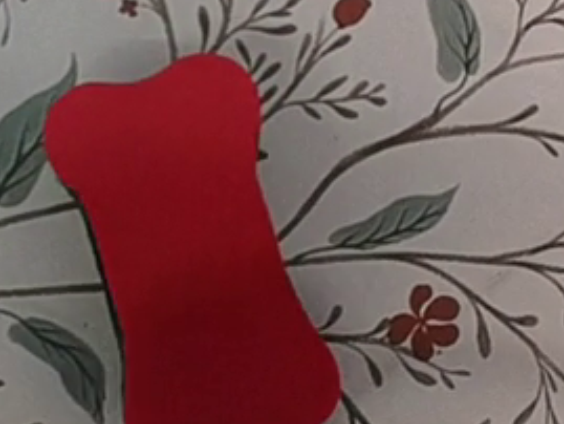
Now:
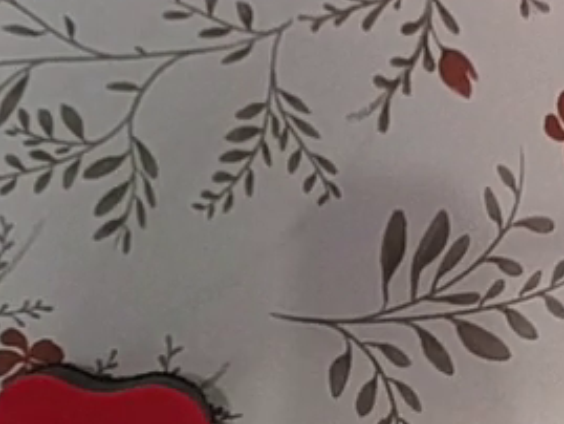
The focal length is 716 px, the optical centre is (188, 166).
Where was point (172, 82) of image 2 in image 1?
out of view
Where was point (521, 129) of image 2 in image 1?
out of view
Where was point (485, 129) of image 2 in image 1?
out of view
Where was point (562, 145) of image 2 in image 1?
out of view
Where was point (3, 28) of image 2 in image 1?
out of view
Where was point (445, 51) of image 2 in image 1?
out of view
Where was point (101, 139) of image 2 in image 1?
out of view
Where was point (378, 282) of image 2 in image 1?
out of view
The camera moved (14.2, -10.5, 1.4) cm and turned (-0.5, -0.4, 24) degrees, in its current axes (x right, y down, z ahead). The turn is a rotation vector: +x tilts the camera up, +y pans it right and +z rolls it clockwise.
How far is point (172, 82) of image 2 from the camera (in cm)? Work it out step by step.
Same point in image 1: out of view, so can't triangulate
Estimated depth: about 14.4 cm
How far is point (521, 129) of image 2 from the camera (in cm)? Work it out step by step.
Same point in image 1: out of view, so can't triangulate
Estimated depth: about 14.2 cm
